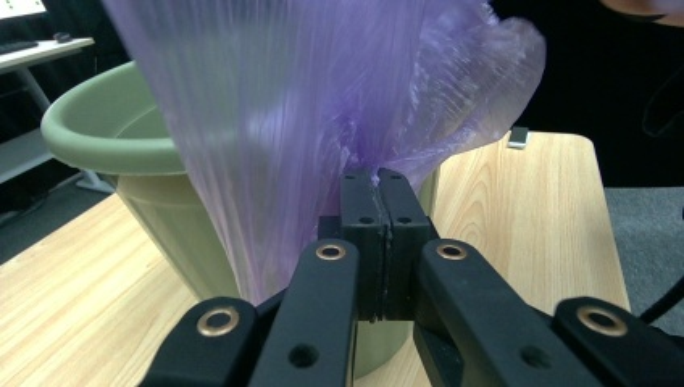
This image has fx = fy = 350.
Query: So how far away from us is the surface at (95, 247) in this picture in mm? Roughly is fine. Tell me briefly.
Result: The range from the camera to the surface at (95, 247) is 400 millimeters.
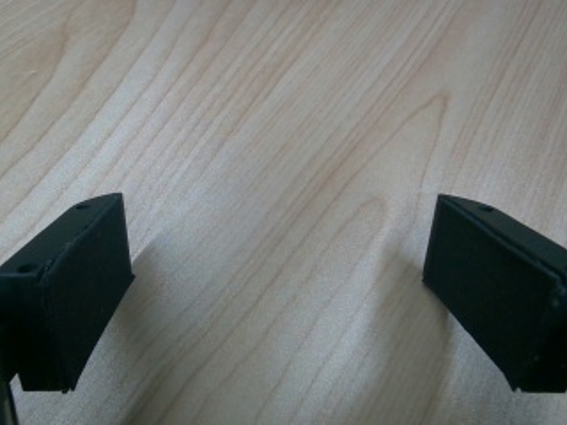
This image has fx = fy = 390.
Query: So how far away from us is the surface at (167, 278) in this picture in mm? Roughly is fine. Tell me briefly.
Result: The range from the camera to the surface at (167, 278) is 100 millimeters.
